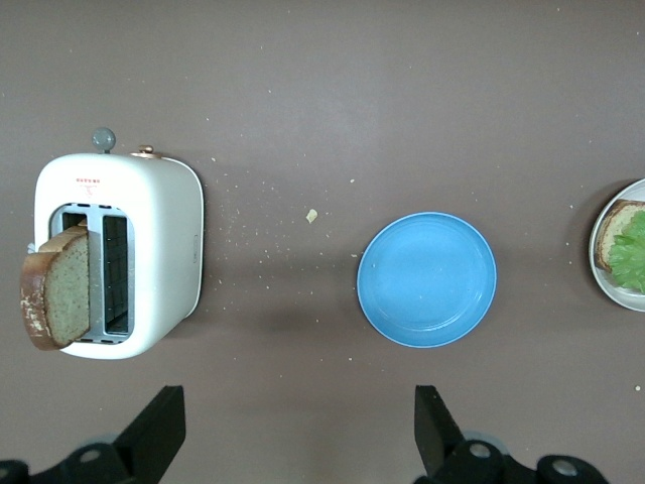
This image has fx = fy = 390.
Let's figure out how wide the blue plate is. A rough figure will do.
about 8 inches
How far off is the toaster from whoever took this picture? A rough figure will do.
about 16 inches
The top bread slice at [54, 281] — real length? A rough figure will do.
about 4 inches
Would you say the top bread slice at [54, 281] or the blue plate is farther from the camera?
the blue plate
